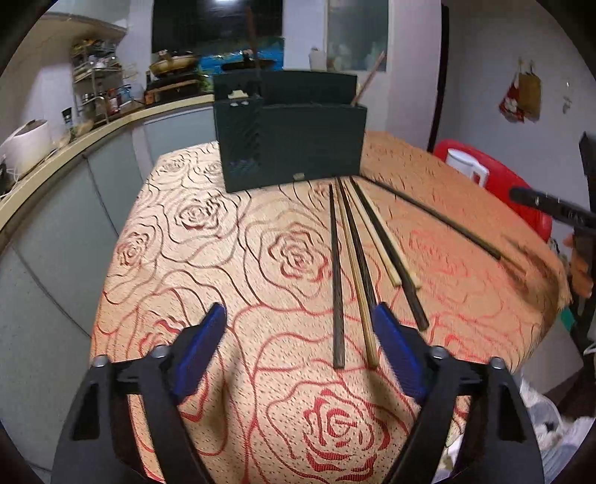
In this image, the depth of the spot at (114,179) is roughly 0.69m.
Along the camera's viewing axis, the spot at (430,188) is 0.34m out.
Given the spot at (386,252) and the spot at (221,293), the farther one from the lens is the spot at (386,252).
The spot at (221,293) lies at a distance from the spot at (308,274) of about 0.07m.
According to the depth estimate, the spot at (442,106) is 1.69m from the camera.
